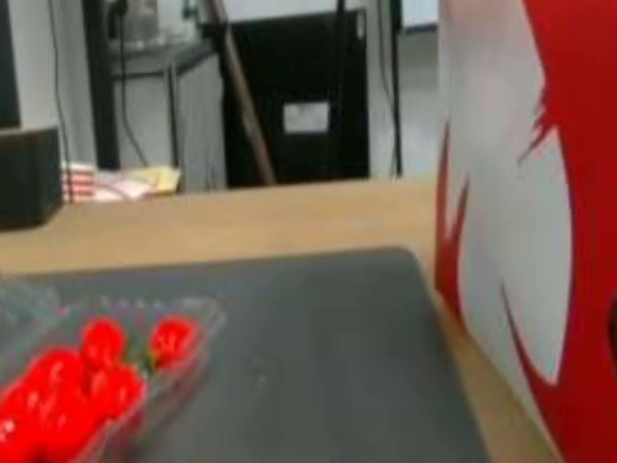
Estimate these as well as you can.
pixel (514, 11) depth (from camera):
344 millimetres.
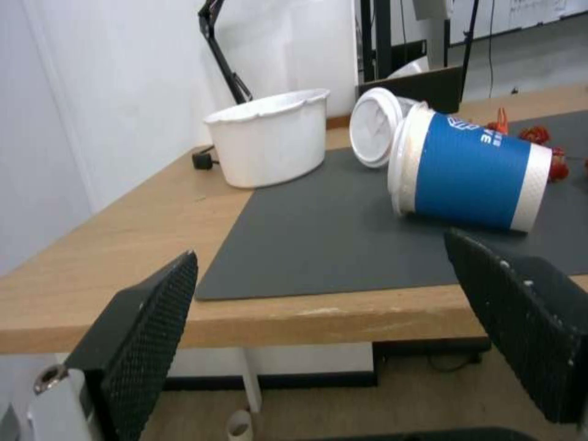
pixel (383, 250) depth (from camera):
279 millimetres.
